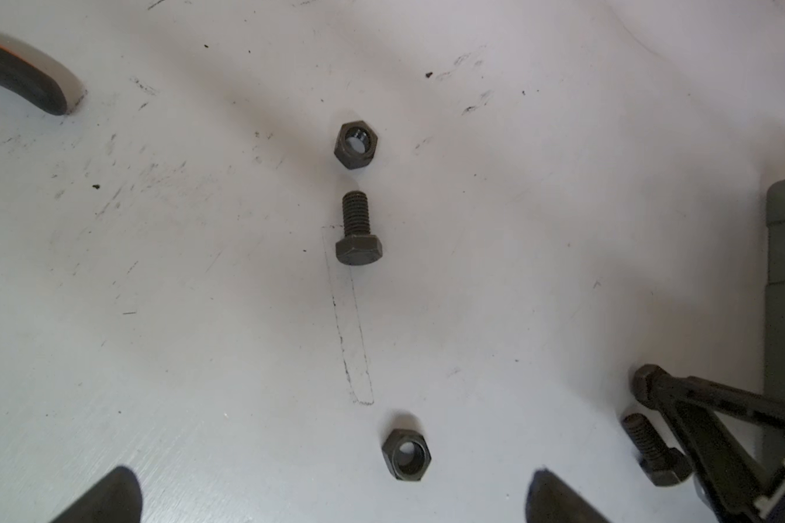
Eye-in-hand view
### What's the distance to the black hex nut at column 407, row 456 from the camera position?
Estimated at 200 millimetres.

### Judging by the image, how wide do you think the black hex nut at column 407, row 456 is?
About 23 millimetres, judging by the image.

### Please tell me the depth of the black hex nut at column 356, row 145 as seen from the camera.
The camera is 217 millimetres from the black hex nut at column 356, row 145.

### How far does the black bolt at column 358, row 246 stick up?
It's 22 millimetres tall.

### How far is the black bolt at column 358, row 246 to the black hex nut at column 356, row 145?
Approximately 60 millimetres.

